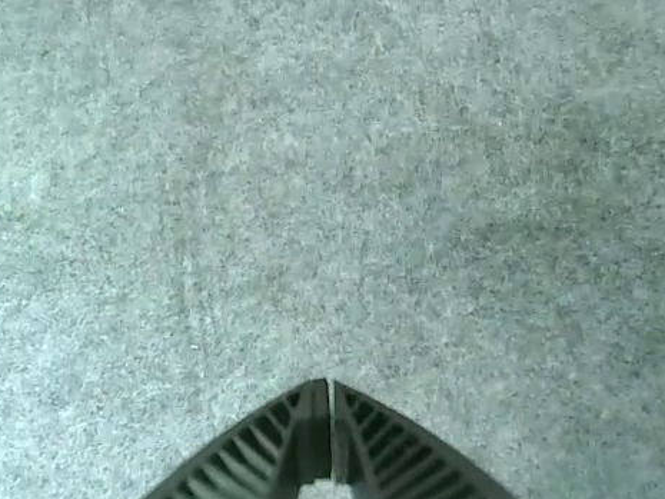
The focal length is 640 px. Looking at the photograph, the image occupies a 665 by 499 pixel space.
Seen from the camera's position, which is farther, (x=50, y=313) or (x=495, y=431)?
(x=50, y=313)

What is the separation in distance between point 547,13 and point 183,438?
23.4cm

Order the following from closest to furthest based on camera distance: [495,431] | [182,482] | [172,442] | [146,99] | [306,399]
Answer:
[182,482] → [306,399] → [495,431] → [172,442] → [146,99]

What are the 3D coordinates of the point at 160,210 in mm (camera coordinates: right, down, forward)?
(-76, -17, 292)

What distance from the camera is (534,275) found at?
254 mm

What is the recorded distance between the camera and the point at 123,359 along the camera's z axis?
28.5 cm

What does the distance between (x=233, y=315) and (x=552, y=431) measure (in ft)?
0.455

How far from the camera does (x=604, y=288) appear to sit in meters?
0.247

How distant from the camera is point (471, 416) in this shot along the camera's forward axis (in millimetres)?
250

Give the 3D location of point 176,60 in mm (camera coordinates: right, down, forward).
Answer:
(-70, -85, 303)

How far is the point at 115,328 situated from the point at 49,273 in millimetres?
41

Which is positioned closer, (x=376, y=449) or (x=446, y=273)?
(x=376, y=449)

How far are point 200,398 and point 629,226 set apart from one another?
18.9 centimetres

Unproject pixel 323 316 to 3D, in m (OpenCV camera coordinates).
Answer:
(-0.004, 0.028, 0.269)

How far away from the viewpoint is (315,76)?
0.288 metres

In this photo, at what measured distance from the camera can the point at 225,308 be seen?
10.99 inches

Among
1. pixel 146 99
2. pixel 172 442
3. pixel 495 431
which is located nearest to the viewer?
pixel 495 431

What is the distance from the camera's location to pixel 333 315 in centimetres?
26.9

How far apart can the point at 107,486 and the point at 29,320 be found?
0.083m

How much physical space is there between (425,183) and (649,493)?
14.8 cm

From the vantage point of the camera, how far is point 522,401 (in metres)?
0.247

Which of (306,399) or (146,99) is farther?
(146,99)

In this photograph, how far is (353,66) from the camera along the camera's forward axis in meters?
0.285
